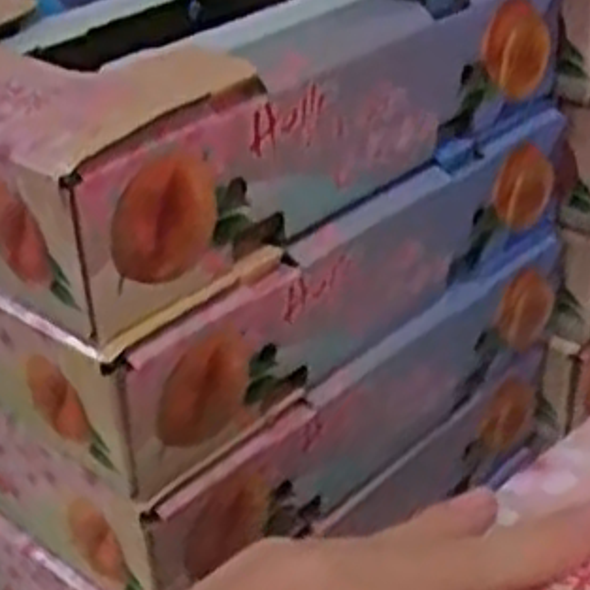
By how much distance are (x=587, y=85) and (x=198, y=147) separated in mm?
351

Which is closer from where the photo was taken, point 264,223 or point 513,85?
point 264,223

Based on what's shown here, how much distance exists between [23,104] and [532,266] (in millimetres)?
418

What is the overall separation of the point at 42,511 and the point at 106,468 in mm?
114

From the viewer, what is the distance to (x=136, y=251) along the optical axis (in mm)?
576

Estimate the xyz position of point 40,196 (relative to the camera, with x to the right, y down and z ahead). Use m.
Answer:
(-0.123, -0.047, 0.558)

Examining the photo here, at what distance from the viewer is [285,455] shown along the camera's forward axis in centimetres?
69.8

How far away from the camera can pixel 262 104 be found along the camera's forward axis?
618mm

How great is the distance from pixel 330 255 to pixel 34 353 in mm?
181

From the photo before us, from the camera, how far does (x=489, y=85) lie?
0.771m

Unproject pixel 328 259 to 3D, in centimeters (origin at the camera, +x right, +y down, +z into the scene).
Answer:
(2.0, -2.1, 68.3)

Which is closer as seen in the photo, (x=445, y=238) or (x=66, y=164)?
(x=66, y=164)

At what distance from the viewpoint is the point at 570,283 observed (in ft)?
2.955

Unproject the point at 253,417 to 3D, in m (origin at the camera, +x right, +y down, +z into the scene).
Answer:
(-0.024, 0.070, 0.667)

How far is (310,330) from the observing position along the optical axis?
0.686 metres

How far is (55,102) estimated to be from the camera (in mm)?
596

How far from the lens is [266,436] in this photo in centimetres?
68.1

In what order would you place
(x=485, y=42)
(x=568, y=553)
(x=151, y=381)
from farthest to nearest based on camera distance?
(x=485, y=42) > (x=151, y=381) > (x=568, y=553)

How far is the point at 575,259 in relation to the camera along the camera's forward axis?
34.99 inches

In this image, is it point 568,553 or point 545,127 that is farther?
point 545,127

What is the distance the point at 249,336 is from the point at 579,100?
0.334 metres

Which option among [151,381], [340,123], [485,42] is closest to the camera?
[151,381]

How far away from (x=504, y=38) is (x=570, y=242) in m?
0.186
